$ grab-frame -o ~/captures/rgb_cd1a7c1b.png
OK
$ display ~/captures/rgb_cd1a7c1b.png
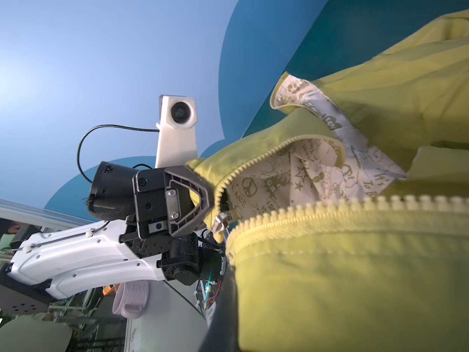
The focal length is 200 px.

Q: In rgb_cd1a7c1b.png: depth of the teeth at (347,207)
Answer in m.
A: ~0.052 m.
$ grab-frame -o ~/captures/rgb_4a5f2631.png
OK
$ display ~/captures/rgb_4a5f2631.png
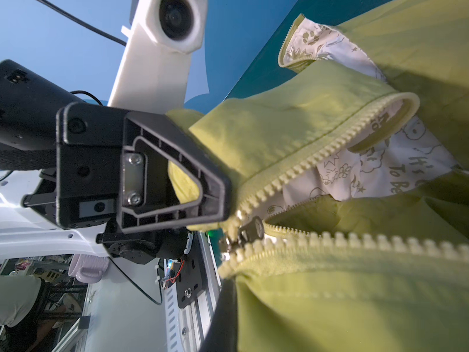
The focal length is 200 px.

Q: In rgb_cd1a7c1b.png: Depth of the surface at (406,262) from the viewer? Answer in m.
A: ~0.048 m.
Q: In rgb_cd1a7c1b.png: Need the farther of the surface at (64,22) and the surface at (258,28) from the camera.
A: The surface at (258,28).
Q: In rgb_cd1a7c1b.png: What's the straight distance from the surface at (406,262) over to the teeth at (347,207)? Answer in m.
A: ~0.017 m.
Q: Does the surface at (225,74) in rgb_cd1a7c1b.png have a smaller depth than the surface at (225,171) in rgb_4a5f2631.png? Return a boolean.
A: False
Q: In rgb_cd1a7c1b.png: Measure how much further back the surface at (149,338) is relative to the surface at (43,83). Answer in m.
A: ~0.166 m.
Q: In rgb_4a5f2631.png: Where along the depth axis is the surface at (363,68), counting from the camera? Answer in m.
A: ~0.210 m.
